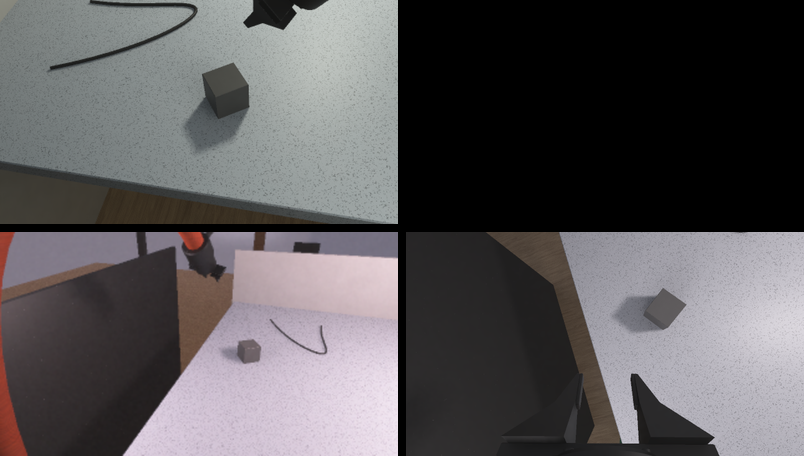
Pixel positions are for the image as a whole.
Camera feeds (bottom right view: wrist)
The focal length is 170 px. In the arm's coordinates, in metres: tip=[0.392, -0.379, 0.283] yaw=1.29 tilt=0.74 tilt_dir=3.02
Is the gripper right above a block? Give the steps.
Block: pixel (664, 309)
Going straight down, the gripper lands at: (622, 355)
Error right in the picture ≈ 0.084 m
Error up in the picture ≈ 0.094 m
Picture right, in the arm's axes = (cos(yaw), sin(yaw)) = (cos(1.29), sin(1.29)) = (0.277, 0.961)
Picture up, in the arm's axes = (-sin(yaw), cos(yaw)) = (-0.961, 0.277)
Move = error right × picture right + error up × picture up = 0.084 × (0.277, 0.961) + 0.094 × (-0.961, 0.277) = (-0.067, 0.107) m
Goal = tip + move = (0.392, -0.379) + (-0.067, 0.107) = (0.325, -0.272) m
Distance to move = √((-0.067)² + 0.107²) = 0.126 m
Lined up (within 0.02 m)? 0.126 ≥ 0.02, so no
